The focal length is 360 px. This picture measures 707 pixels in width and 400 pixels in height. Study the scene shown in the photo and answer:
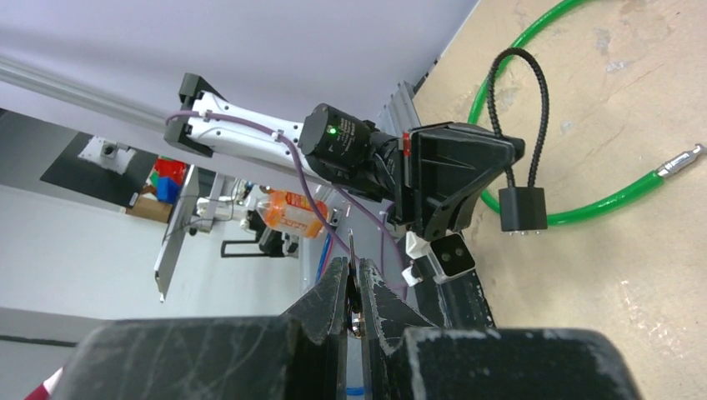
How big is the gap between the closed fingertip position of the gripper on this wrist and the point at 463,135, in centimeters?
17.2

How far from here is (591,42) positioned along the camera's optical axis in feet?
1.259

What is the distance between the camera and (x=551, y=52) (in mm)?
431

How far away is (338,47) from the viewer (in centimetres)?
71.0

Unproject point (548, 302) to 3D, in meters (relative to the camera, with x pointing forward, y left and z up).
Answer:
(0.350, -0.183, -0.095)

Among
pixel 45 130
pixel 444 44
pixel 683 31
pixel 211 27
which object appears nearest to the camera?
pixel 683 31

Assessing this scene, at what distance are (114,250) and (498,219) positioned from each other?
2.983 m

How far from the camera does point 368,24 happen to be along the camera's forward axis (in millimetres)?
683

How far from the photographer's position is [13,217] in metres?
2.483

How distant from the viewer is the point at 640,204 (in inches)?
11.78

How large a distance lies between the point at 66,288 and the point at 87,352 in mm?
3062

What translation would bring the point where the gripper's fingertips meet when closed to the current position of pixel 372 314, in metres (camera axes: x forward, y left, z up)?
(-0.064, -0.005, 0.001)

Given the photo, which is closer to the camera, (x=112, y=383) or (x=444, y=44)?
(x=112, y=383)

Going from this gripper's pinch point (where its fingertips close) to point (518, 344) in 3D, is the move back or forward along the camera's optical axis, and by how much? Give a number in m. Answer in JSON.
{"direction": "back", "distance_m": 0.116}

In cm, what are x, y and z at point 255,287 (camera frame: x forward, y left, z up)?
(290.8, 84.2, -66.1)

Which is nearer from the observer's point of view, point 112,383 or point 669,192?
point 112,383

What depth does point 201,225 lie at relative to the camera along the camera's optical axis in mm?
1155

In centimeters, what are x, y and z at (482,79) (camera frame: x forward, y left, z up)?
(53.8, -18.2, 18.7)

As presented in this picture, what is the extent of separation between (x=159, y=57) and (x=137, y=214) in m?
2.643

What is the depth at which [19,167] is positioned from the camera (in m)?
2.702

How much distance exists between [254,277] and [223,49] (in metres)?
2.511

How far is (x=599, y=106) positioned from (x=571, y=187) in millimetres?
85

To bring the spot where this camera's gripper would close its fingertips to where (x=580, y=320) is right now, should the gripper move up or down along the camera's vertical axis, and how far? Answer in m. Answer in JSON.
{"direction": "down", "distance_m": 0.076}

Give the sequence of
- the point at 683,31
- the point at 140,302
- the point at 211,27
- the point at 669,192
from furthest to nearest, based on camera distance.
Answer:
the point at 140,302 → the point at 211,27 → the point at 683,31 → the point at 669,192

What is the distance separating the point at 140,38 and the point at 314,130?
529 mm

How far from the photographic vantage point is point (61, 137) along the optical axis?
9.811 ft
